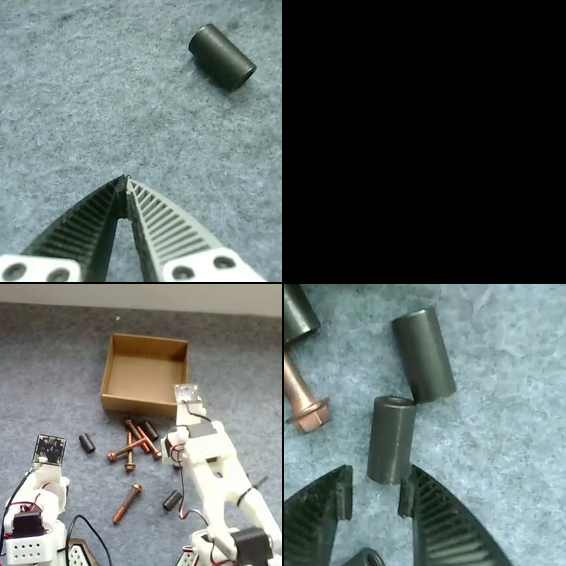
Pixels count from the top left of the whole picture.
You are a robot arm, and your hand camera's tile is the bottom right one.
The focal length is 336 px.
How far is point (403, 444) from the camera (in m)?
0.136
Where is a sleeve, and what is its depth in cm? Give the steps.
Pixel: (391, 438)
Endpoints: (386, 484), (396, 396)
Apparent size = sqrt((396 - 386)^2 + (484 - 396)^2) = 89 px
Real size ≈ 3.6 cm
Distance = focal length * real size / apparent size = 336 * 3.6 / 89 = 13.6 cm
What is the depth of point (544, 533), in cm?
15.9
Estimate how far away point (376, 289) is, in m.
0.136
